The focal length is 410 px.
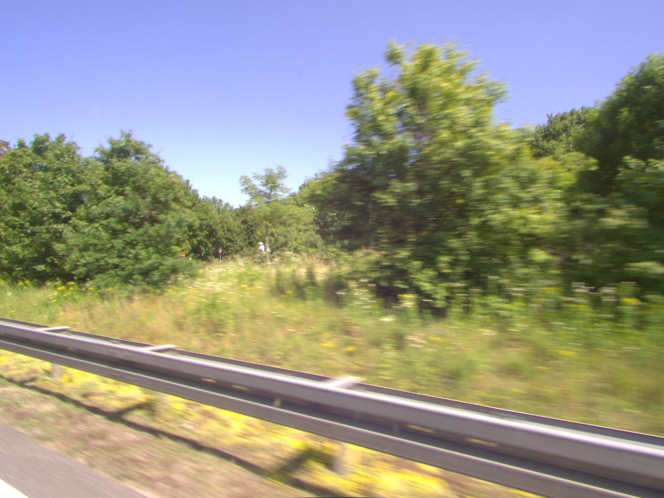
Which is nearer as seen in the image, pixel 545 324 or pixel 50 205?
pixel 545 324

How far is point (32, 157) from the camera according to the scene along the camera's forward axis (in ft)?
47.5

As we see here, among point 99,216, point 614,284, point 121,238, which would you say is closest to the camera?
point 614,284

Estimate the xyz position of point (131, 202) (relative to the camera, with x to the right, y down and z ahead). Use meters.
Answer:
(-5.41, -1.22, 11.13)

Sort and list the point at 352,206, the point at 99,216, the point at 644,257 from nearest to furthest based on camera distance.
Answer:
the point at 644,257, the point at 352,206, the point at 99,216

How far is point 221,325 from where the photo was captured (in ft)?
23.5

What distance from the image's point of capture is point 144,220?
1212 centimetres

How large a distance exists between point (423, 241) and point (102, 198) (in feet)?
32.0

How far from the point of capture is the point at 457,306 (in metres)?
6.00

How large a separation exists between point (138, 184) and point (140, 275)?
142 inches

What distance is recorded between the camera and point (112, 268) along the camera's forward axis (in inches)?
447

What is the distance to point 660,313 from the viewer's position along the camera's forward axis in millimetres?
4952

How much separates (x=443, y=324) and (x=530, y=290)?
136 centimetres

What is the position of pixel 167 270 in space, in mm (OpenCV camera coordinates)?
(-4474, 560, 11190)

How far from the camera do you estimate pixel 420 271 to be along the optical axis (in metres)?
6.86

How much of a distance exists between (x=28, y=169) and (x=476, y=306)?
15.8 metres

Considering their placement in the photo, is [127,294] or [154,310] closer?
[154,310]

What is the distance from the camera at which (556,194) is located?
252 inches

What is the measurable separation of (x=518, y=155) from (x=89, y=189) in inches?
467

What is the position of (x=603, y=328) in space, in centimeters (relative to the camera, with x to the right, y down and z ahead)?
(372, 105, 551)

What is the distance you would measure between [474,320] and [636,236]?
2.31m

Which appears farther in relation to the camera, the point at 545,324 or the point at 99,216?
the point at 99,216

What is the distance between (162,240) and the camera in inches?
450
